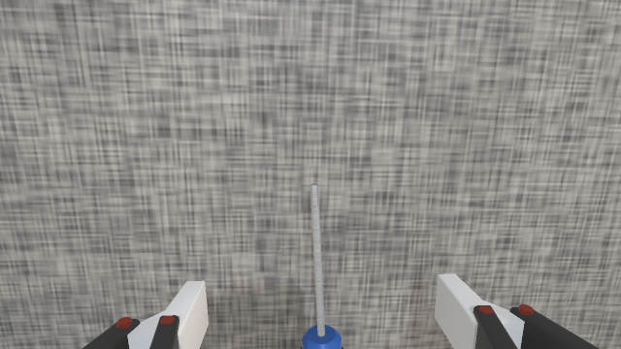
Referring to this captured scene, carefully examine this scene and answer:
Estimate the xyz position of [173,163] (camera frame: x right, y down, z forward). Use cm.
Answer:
(-6.6, -0.5, 16.9)

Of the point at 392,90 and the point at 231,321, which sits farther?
the point at 231,321

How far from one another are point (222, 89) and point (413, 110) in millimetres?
91

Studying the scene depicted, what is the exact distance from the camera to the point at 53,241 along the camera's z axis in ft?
0.576

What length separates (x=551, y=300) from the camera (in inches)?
7.96

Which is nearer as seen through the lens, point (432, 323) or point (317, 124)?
point (317, 124)

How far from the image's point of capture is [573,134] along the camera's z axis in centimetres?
17.7

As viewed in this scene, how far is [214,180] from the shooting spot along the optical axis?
0.566ft

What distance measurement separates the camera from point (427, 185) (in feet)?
0.590

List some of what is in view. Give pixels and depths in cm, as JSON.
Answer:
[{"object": "screwdriver", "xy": [319, 333], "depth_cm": 18.3}]

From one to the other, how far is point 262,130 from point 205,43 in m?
0.046

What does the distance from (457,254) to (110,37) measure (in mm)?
200

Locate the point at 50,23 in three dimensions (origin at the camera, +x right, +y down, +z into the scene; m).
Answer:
(-0.111, -0.064, 0.151)

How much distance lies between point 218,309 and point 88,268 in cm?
6.9

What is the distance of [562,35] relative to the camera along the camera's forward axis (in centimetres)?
16.5

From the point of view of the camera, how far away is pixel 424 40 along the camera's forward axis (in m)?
0.161

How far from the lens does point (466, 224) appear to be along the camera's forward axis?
7.35 inches
